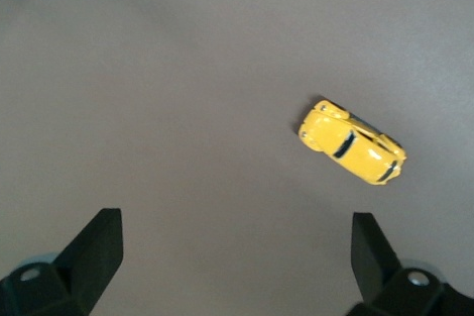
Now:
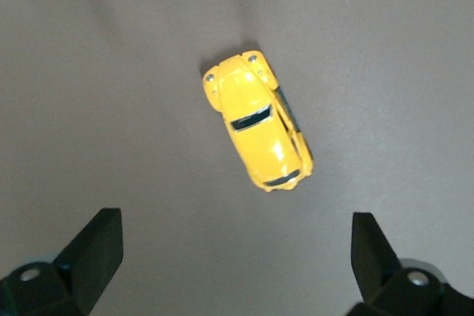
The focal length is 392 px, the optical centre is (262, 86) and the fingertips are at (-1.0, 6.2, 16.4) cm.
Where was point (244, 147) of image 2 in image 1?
[350, 165]
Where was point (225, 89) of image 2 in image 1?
[317, 136]
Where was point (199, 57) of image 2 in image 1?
[288, 123]
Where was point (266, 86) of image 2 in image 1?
[341, 119]
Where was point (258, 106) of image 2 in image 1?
[344, 135]
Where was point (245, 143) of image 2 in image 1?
[350, 163]
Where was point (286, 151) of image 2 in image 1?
[380, 153]
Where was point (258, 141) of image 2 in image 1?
[357, 157]
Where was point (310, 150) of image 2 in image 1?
[396, 142]
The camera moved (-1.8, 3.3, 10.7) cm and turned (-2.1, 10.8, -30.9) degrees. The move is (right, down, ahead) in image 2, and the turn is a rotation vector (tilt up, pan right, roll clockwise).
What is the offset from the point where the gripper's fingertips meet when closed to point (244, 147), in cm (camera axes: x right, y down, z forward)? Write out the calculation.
Same point in image 1: (350, 165)
Lens distortion: small
With the camera's turn undone = (350, 165) rotated by (2.1, -10.8, 30.9) degrees = (230, 164)
Disparity in y = 164 - 147 = 17 px
Pixels from centre = 164 - 86 = 78 px
Depth = (focal length × move down - pixels from centre × move ahead) / disparity = (392 × 3.3 - 78 × 10.7) / 17 = (1293.6 - 834.6) / 17 = 459 / 17 = 27.0 cm
Right of the camera = (x - centre x) × depth / focal length = (244 - 262) × 27.0 / 392 = -1.2 cm
Down from the camera = (y - centre y) × depth / focal length = (147 - 86) × 27.0 / 392 = 4.2 cm
From the fingertips = (right, down, depth) - fingertips = (-1.2, 4.2, 27.0) - (-1.0, 6.2, 16.4) = (-0.2, -2.0, 10.6) cm
Would closing now pinch that exact spot? no
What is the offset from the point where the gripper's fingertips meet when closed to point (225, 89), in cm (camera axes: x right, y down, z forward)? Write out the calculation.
Same point in image 1: (317, 136)
Lens distortion: small
With the camera's turn undone = (317, 136) rotated by (2.1, -10.8, 30.9) degrees = (217, 124)
Disparity in y = 124 - 89 = 35 px
Pixels from centre = 124 - 86 = 38 px
Depth = (focal length × move down - pixels from centre × move ahead) / disparity = (392 × 3.3 - 38 × 10.7) / 35 = (1293.6 - 406.6) / 35 = 887 / 35 = 25.3 cm
Right of the camera = (x - centre x) × depth / focal length = (225 - 262) × 25.3 / 392 = -2.4 cm
Down from the camera = (y - centre y) × depth / focal length = (89 - 86) × 25.3 / 392 = 0.2 cm
From the fingertips = (right, down, depth) - fingertips = (-2.4, 0.2, 25.3) - (-1.0, 6.2, 16.4) = (-1.4, -6.0, 8.9) cm
Would closing now pinch that exact spot? no
